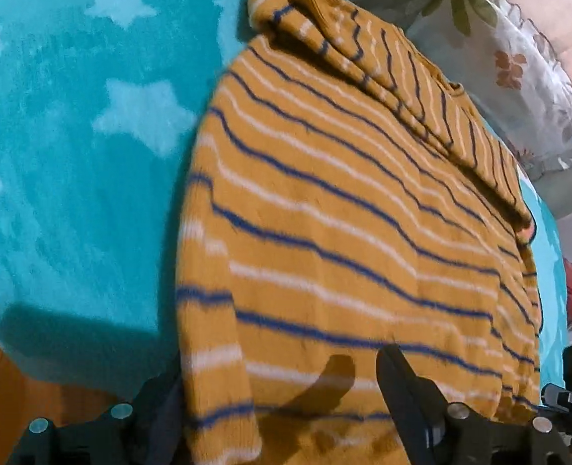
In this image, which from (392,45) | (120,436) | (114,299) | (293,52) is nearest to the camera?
(120,436)

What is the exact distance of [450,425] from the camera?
0.061m

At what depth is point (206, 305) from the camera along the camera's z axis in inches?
4.31

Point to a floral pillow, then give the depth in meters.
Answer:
(511, 61), 0.351 meters

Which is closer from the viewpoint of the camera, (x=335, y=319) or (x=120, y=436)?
(x=120, y=436)

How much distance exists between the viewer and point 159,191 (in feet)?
0.457

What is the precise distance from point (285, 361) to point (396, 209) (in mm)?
129

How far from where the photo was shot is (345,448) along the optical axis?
133mm

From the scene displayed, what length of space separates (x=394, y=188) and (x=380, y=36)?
20.0cm

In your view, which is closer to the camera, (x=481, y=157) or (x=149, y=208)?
(x=149, y=208)

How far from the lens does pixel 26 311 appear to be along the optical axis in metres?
0.092

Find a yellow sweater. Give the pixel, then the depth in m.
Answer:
(345,232), 0.173 m

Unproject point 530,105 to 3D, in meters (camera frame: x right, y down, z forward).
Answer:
(0.440, -0.247, 0.399)

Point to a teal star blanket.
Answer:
[18, 131]

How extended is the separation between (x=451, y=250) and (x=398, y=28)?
343 mm

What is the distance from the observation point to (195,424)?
3.38 inches

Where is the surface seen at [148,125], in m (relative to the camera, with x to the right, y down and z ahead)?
(-0.073, -0.059, 0.148)

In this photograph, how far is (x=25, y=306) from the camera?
0.092 m

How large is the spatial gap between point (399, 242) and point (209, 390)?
0.496 ft

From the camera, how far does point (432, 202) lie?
23.9cm
